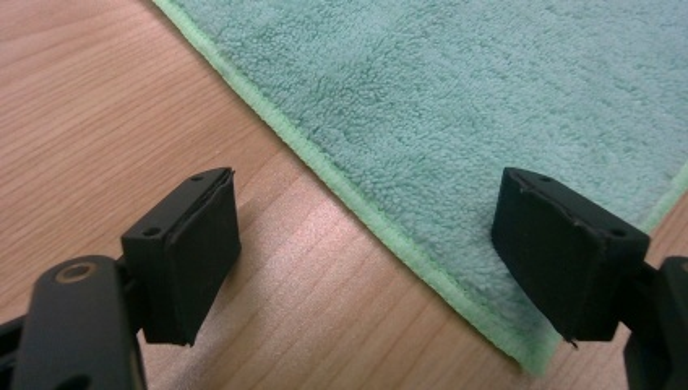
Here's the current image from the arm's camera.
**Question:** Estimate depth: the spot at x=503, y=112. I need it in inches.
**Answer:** Roughly 4.8 inches

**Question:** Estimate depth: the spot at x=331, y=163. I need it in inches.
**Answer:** Roughly 4.5 inches

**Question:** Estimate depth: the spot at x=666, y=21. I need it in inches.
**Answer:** Roughly 5.6 inches

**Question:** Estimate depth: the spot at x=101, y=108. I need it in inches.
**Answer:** Roughly 4.8 inches

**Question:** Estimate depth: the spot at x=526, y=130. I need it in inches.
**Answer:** Roughly 4.6 inches

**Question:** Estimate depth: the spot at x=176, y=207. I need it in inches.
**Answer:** Roughly 2.8 inches

